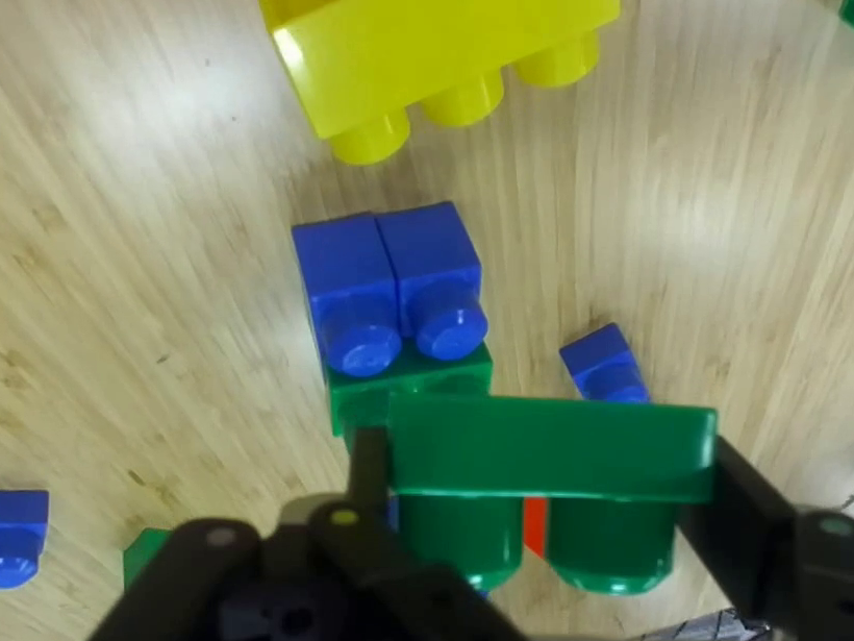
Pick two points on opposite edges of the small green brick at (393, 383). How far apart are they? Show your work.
Actual size ≈ 6.2 cm
Edge pixels: (329, 403), (490, 354)
Apparent size = √((490 - 329)² + (403 - 354)²) = 168 px
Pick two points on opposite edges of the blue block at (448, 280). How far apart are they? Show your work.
Actual size ≈ 3.0 cm
Edge pixels: (398, 291), (480, 274)
Apparent size = √((480 - 398)² + (291 - 274)²) = 84 px
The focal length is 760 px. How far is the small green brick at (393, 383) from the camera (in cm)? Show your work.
Depth = focal length × actual size / apparent size = 760 × 6.2 / 168 = 28.0 cm
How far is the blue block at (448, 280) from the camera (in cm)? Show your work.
Depth = focal length × actual size / apparent size = 760 × 3.0 / 84 = 27.1 cm
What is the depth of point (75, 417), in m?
0.340
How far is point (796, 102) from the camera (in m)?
0.300
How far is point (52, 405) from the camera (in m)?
0.330
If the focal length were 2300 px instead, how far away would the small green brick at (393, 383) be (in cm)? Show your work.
Depth = focal length × actual size / apparent size = 2300 × 6.2 / 168 = 84.9 cm
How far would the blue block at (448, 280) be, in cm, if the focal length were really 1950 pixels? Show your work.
Depth = focal length × actual size / apparent size = 1950 × 3.0 / 84 = 69.6 cm
